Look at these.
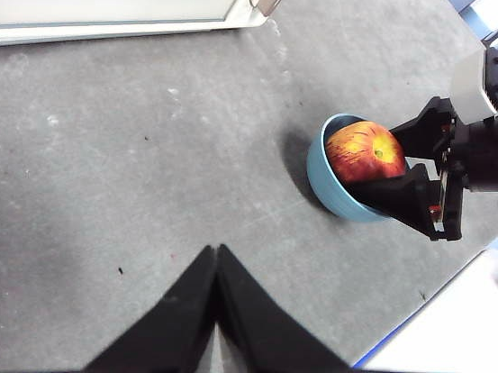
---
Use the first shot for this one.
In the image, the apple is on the right.
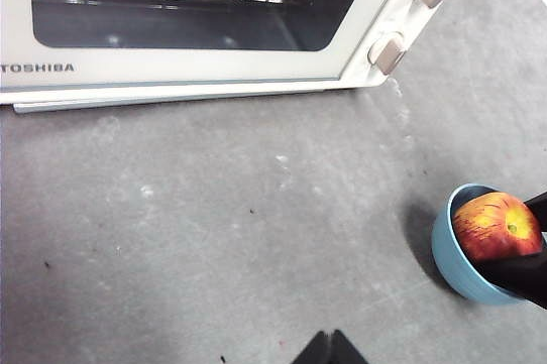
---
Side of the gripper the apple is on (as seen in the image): right
